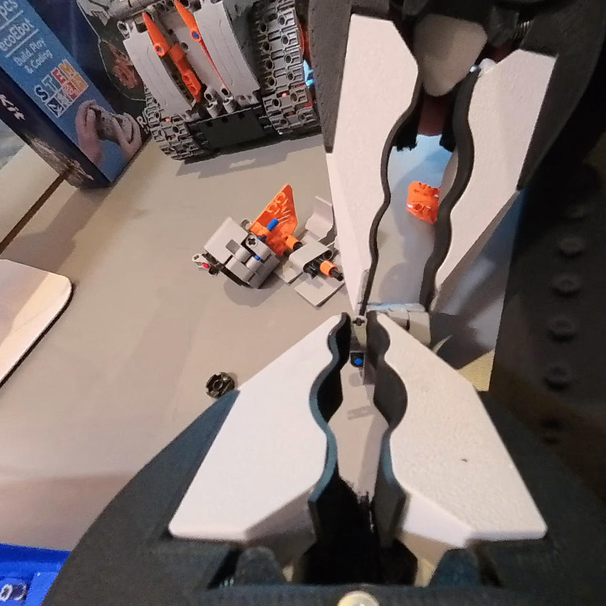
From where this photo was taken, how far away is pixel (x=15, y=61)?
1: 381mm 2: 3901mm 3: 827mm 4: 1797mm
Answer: 1: 381mm
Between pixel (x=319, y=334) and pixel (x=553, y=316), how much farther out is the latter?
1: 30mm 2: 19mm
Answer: 1: 30mm
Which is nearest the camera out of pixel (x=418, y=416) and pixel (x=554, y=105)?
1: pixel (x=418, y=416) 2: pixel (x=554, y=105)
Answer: 1: pixel (x=418, y=416)
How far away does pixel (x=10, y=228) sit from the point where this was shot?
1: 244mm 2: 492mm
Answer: 2: 492mm
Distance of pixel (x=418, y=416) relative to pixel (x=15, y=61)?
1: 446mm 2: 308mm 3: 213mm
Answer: 1: 446mm
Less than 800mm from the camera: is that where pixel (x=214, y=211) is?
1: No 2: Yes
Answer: 2: Yes
